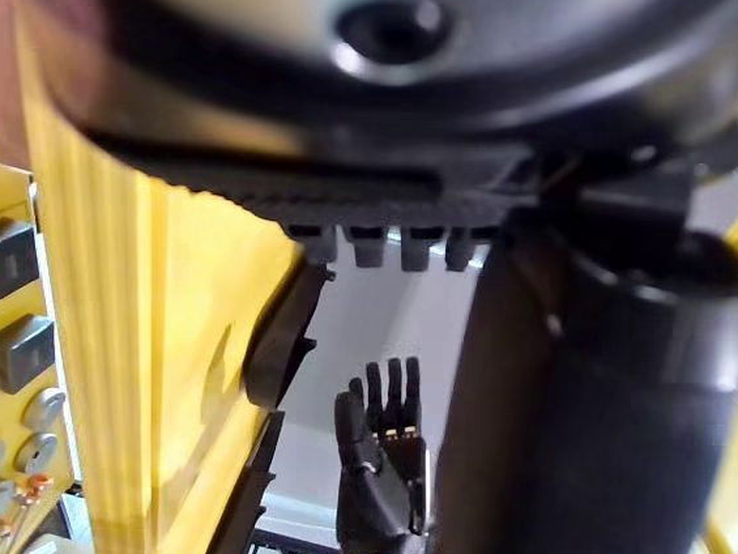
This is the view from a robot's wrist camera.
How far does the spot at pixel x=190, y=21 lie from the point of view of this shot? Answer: Approximately 1.9 inches.
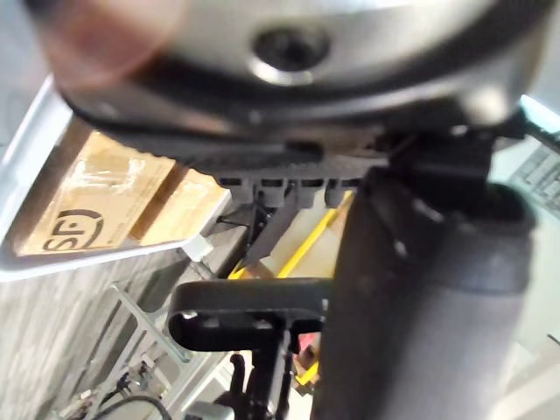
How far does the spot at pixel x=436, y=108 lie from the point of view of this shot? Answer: Approximately 1.9 inches.
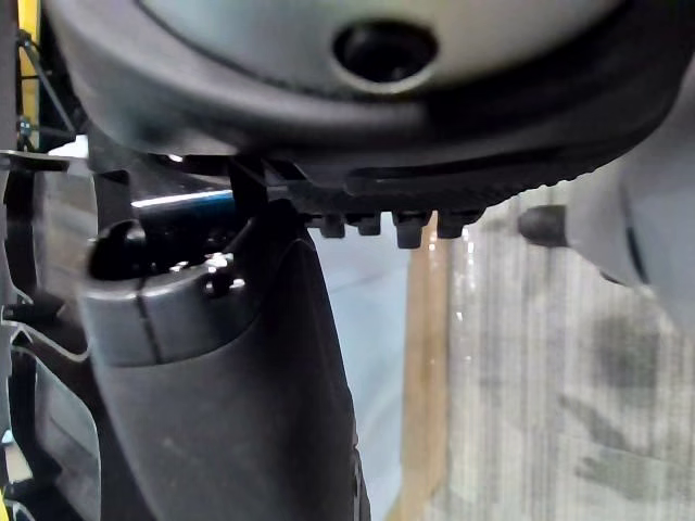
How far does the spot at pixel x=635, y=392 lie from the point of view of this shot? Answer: Approximately 21.7 inches.
